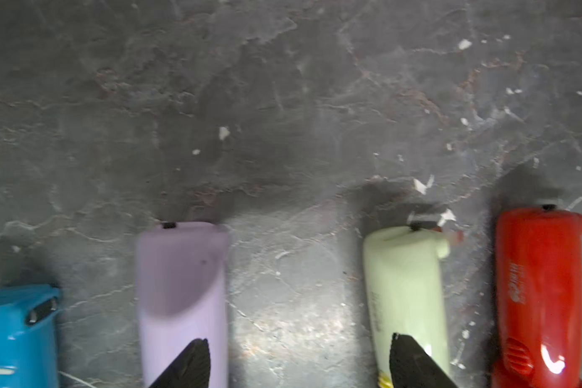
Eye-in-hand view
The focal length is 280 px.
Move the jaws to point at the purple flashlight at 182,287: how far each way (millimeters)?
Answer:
left by 51 mm / up by 2 mm
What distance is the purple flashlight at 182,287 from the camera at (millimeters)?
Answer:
119 mm
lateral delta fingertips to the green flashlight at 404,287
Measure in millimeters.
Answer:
right by 47 mm
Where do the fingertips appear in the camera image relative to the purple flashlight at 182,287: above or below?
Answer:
below
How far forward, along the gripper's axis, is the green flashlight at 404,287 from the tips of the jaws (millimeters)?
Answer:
36 mm
